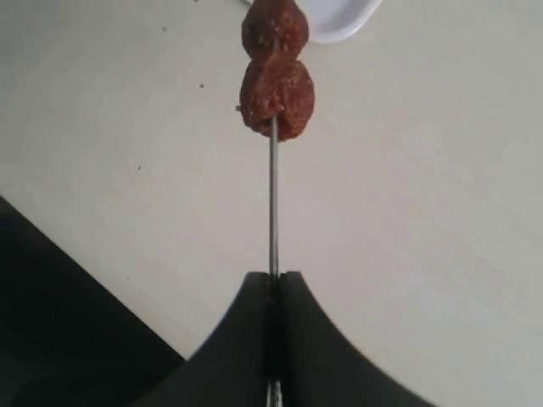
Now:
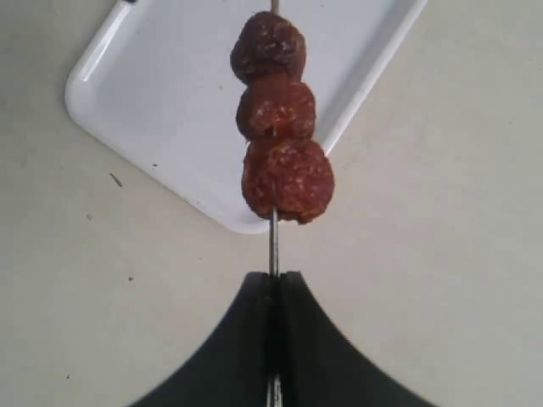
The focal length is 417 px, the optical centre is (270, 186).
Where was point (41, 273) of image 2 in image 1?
[117, 76]
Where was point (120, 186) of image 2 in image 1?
out of view
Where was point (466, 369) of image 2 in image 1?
[507, 166]
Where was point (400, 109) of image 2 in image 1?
out of view
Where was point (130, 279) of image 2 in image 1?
[201, 84]
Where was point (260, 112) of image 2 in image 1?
moved
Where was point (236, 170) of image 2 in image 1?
out of view
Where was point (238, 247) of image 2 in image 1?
[307, 58]
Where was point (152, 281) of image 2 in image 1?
[222, 86]
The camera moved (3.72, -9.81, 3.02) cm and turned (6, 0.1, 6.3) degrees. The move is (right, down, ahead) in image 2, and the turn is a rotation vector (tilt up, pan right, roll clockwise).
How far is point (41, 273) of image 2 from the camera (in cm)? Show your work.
In image 1: (117, 76)
Lens distortion: small
Without the rotation = (117, 76) rotated by (-6, -0.1, -6.3) degrees = (111, 138)
Shift in y = 138 - 273 = -135 px
Pixels from centre = 138 - 186 = -48 px
Depth = (focal length · move down - pixels from centre · move ahead) / shift = (417 · (-9.81) - (-48) · 3.02) / (-135) = (-4090.77 - (-144.96)) / (-135) = -3945.81 / (-135) = 29.2 cm
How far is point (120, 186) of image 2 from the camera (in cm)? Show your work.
In image 1: out of view, so can't triangulate
Estimated depth ≈ 29.3 cm
